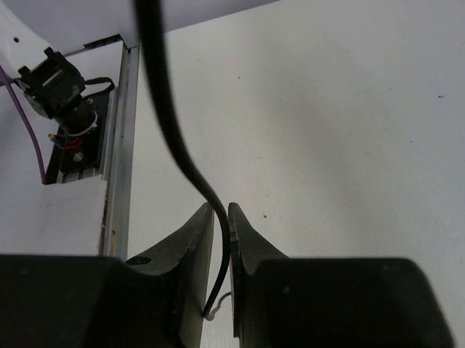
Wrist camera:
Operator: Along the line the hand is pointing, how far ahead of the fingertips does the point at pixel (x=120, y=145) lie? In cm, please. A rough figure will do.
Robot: 29 centimeters ahead.
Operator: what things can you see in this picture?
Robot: black gripper fingers, a black cable, a pale surface, a dark device with wires
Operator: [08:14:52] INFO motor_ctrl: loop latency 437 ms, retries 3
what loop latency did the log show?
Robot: 437 ms
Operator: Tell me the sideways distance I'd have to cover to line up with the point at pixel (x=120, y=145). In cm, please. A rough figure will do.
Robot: 20 centimeters left to line up with the point at pixel (x=120, y=145).
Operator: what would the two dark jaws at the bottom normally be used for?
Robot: gripping and picking things up
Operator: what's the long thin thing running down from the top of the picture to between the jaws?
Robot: a black cable or cord
